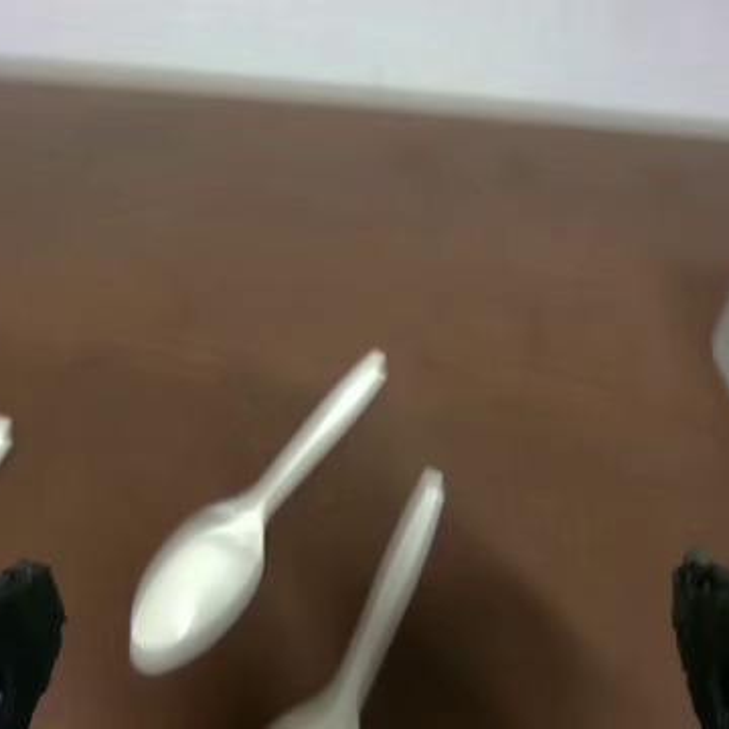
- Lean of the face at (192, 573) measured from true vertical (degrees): 85
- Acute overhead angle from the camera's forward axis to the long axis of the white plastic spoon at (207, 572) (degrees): 22
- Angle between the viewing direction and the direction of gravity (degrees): 46
